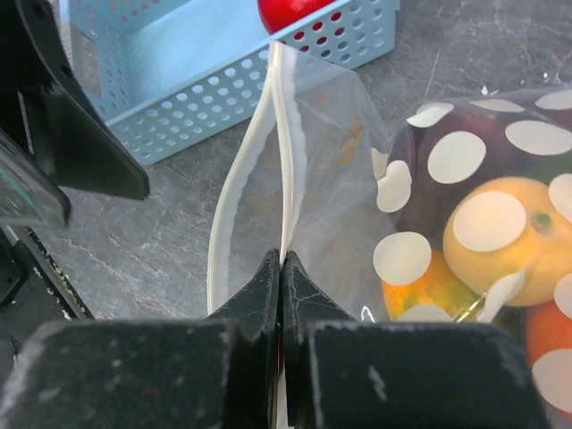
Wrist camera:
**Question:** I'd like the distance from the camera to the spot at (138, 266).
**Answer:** 33.4 centimeters

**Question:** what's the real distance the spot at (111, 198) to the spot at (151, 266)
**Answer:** 9.6 centimeters

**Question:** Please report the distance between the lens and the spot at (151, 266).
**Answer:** 32.9 centimeters

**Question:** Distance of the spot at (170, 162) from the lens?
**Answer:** 35.5 centimeters

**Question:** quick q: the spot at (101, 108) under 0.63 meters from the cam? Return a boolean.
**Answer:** true

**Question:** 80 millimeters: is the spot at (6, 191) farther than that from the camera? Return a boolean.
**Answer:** true

